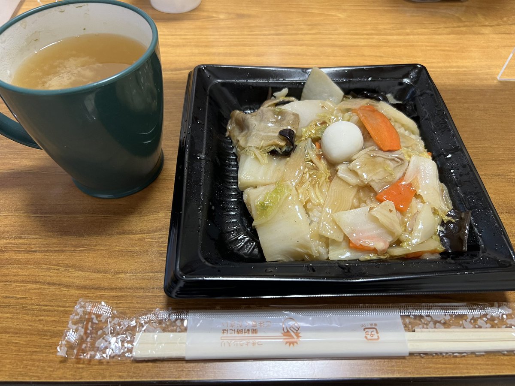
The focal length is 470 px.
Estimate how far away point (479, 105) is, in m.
0.359
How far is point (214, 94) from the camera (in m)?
0.325
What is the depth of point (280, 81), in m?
0.336
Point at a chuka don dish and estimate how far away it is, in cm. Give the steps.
Pixel: (337, 177)
Edge pixels: (228, 126), (440, 225)
Span in the image = sqrt((440 - 228)^2 + (225 - 126)^2) = 234 px
Real span: about 13.9 cm
Distance = focal length * real span / span in the image = 470 * 13.9 / 234 = 27.9 cm
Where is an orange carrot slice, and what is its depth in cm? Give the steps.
Pixel: (379, 128)
Edge pixels: (361, 106), (397, 149)
Span in the image = sqrt((397 - 361)^2 + (149 - 106)^2) = 56 px
Real span: about 3.5 cm
Distance = focal length * real span / span in the image = 470 * 3.5 / 56 = 29.4 cm
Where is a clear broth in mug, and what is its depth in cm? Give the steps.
Pixel: (77, 61)
Edge pixels: (13, 76), (143, 46)
Span in the image = sqrt((143 - 13)^2 + (76 - 46)^2) = 133 px
Real span: about 7.5 cm
Distance = focal length * real span / span in the image = 470 * 7.5 / 133 = 26.5 cm
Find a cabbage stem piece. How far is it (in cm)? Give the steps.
Pixel: (280, 223)
Edge pixels: (262, 187), (298, 259)
Span in the image = sqrt((298 - 262)^2 + (259 - 187)^2) = 80 px
Real span: about 4.5 cm
Distance = focal length * real span / span in the image = 470 * 4.5 / 80 = 26.4 cm
